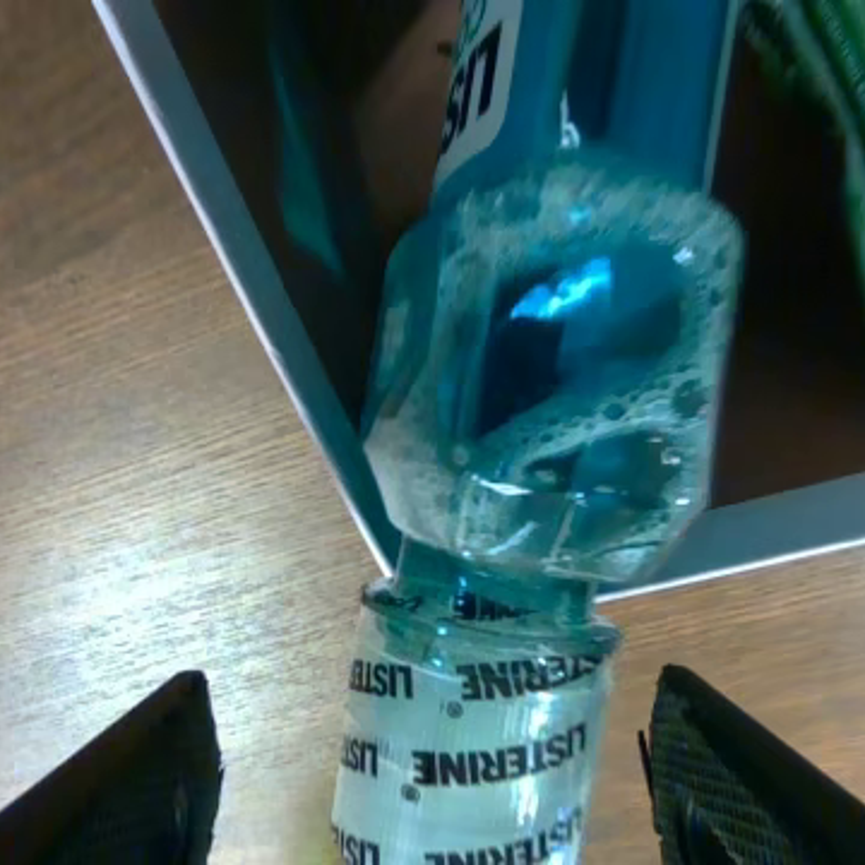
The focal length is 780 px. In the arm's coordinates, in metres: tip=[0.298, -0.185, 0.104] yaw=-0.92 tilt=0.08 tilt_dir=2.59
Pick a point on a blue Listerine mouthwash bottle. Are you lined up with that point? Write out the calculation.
Blue Listerine mouthwash bottle: pixel (488, 753)
Where the gripper would land: (433, 708)
Error right in the picture ≈ 0.007 m
Error up in the picture ≈ 0.004 m
Picture right, in the arm's axes = (cos(yaw), sin(yaw)) = (cos(-0.92), sin(-0.92)) = (0.606, -0.796)
Picture up, in the arm's axes = (-sin(yaw), cos(yaw)) = (0.796, 0.606)
Move = error right × picture right + error up × picture up = 0.007 × (0.606, -0.796) + 0.004 × (0.796, 0.606) = (0.007, -0.003) m
Target = tip + move = (0.298, -0.185) + (0.007, -0.003) = (0.305, -0.188) m
Length of the move = √(0.007² + (-0.003)²) = 0.008 m
Lined up (within 0.02 m)? 0.008 < 0.02, so yes
